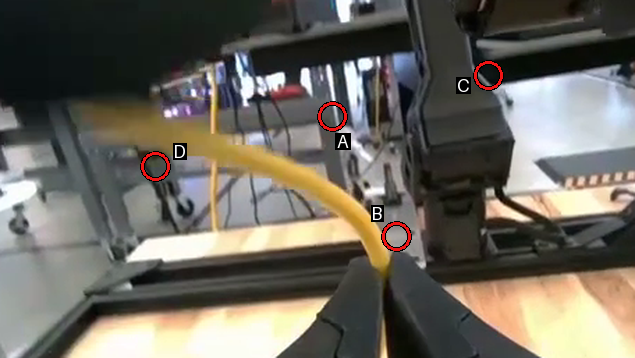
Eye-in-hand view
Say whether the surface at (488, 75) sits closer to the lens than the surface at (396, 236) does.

no

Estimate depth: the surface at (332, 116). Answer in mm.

1963 mm

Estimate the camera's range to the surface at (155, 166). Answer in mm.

2555 mm

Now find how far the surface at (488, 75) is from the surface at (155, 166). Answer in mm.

2163 mm

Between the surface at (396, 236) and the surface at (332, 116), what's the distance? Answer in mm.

1540 mm

